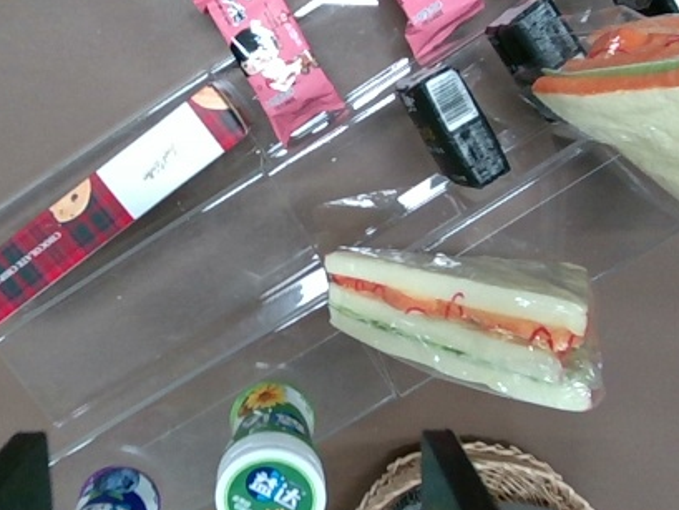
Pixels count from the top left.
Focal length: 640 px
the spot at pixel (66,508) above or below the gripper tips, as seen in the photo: below
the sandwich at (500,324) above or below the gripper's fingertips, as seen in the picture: above
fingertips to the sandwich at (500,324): 0.18 m
